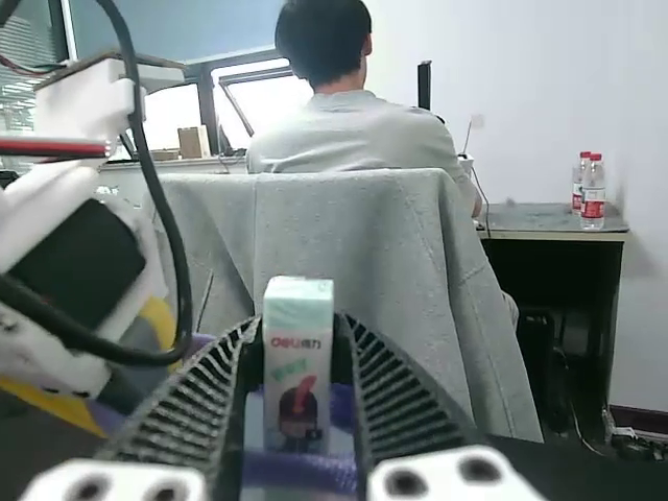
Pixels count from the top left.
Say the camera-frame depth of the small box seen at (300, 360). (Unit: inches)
5.0
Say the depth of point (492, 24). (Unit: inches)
62.7
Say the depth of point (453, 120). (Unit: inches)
67.6
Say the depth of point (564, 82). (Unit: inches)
60.0
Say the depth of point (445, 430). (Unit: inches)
3.5
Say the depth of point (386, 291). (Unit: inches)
24.0
